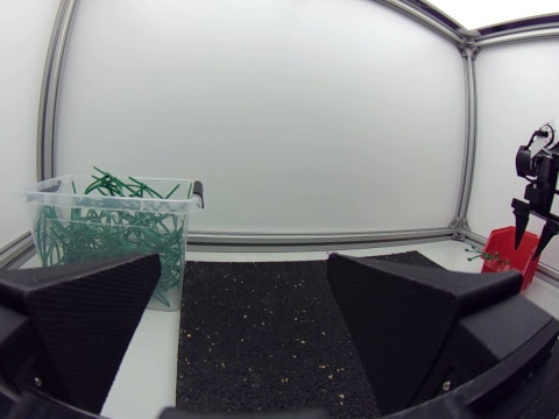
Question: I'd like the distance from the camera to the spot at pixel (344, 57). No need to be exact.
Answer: Roughly 62 centimeters

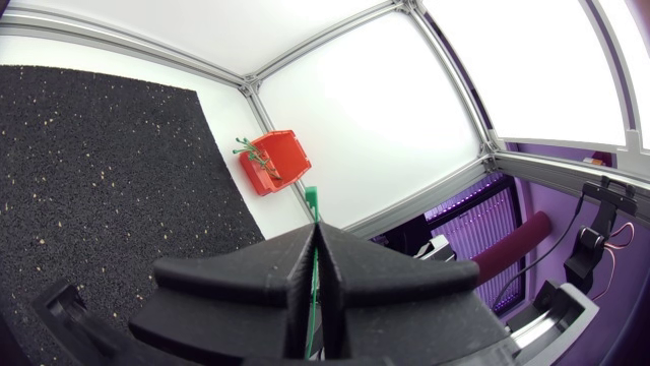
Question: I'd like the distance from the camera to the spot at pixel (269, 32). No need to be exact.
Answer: Roughly 65 centimeters

